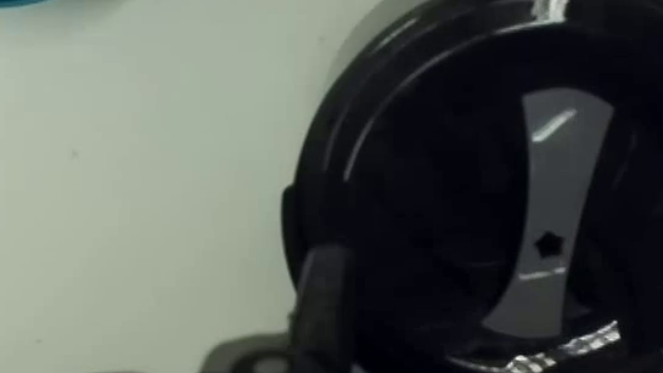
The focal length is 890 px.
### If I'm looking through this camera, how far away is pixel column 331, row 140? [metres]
0.20 metres.

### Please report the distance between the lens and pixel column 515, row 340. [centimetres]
22 centimetres.

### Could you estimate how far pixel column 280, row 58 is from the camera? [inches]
12 inches.

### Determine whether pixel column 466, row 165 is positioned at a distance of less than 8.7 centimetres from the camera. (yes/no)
No.

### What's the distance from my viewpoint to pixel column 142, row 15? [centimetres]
29 centimetres.

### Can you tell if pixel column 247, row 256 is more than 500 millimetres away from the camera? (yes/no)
No.

